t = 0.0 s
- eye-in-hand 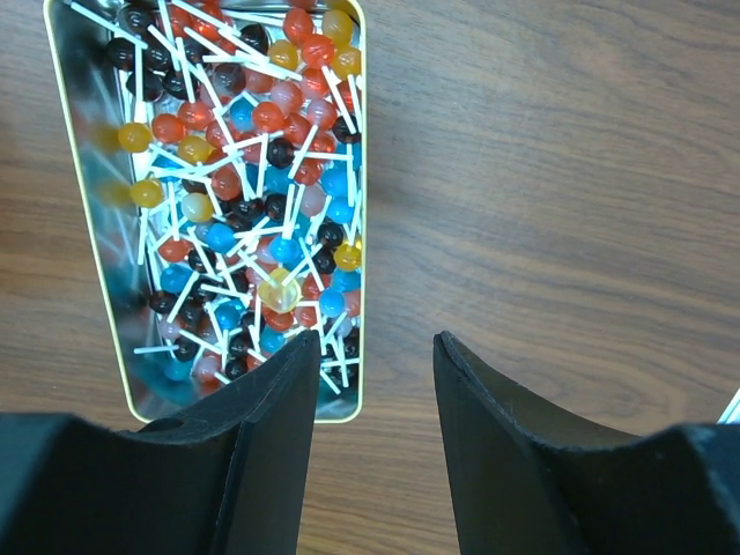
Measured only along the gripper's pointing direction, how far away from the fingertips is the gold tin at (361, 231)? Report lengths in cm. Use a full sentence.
The approach depth from the fingertips to the gold tin at (361, 231) is about 8.6 cm.
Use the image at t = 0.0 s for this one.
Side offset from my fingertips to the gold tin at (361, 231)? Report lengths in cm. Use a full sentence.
The left-right offset of the gold tin at (361, 231) with respect to the end effector is 0.8 cm left.
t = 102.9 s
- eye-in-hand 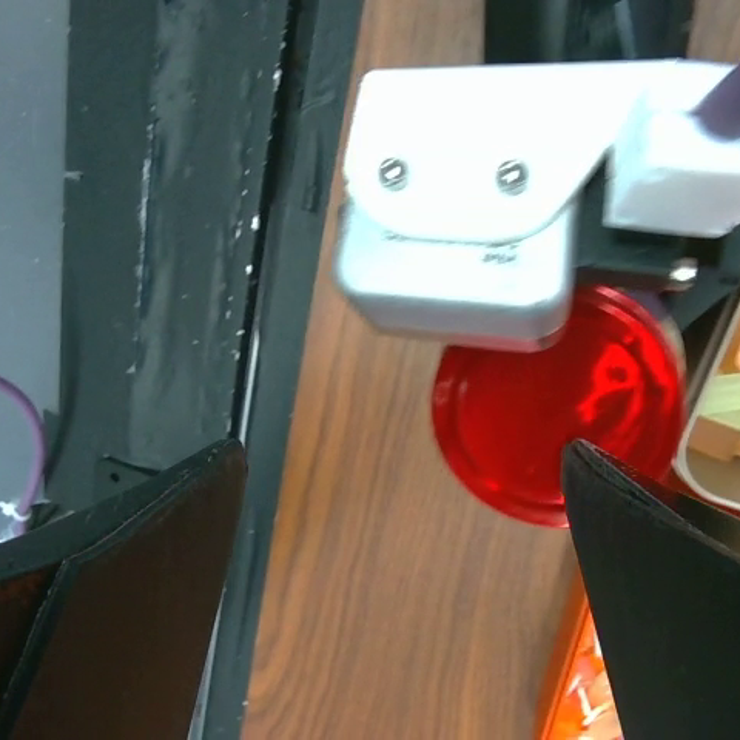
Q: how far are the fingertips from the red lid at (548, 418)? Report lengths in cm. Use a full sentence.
The distance from the fingertips to the red lid at (548, 418) is 3.7 cm.
